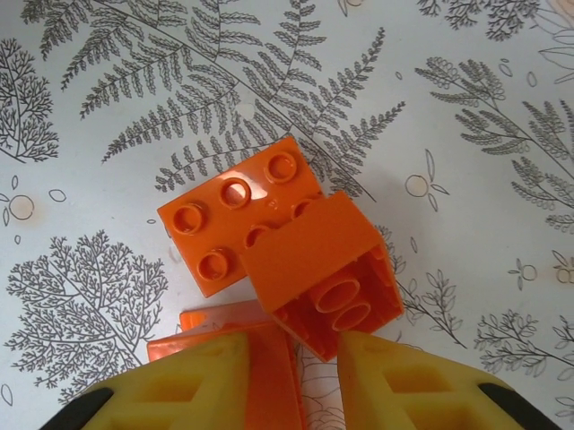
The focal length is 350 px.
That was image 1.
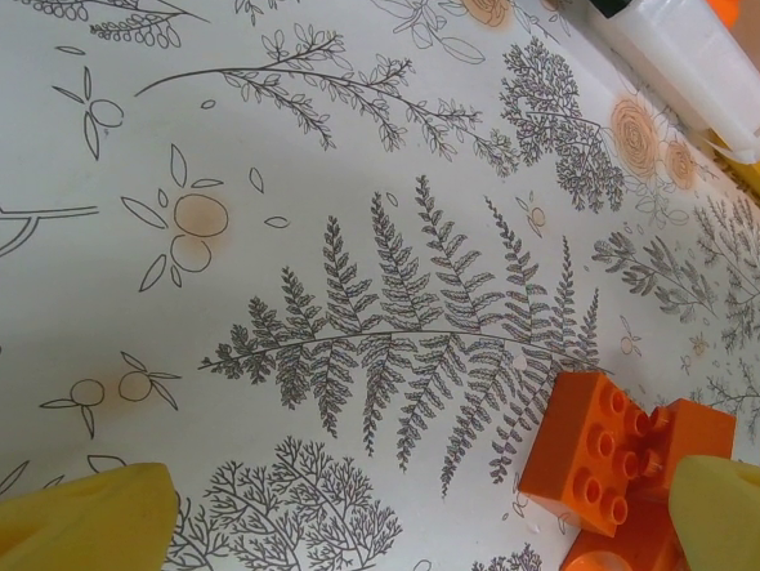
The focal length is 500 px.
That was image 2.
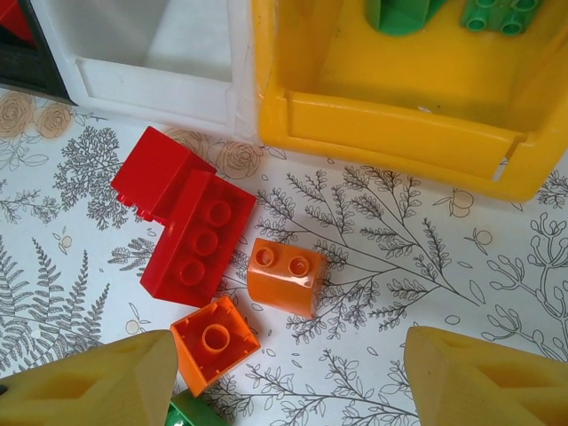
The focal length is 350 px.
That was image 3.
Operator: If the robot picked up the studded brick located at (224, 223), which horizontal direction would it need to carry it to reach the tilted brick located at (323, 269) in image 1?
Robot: right
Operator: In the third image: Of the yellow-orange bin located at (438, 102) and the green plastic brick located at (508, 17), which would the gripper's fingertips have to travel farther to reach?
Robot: the green plastic brick
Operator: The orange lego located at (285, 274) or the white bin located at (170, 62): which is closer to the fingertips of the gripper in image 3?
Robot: the orange lego
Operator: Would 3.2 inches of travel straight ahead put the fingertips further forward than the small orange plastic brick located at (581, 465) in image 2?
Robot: yep
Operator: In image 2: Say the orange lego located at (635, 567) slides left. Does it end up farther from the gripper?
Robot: nope
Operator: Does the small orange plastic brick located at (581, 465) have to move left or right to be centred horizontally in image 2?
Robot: left
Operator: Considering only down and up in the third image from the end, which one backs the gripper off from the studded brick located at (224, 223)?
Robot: down
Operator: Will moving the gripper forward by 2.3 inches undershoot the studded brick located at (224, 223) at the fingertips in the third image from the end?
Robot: nope
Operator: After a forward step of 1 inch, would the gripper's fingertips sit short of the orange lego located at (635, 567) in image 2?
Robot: yep
